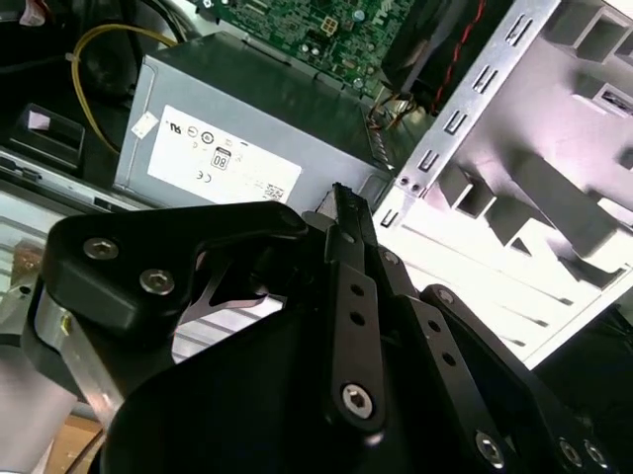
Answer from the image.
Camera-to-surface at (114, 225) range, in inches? 3.3 in
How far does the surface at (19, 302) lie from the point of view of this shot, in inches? 16.3 in
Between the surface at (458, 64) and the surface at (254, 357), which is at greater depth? the surface at (458, 64)
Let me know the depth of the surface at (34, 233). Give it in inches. 17.2 in
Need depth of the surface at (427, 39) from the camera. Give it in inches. 7.8 in
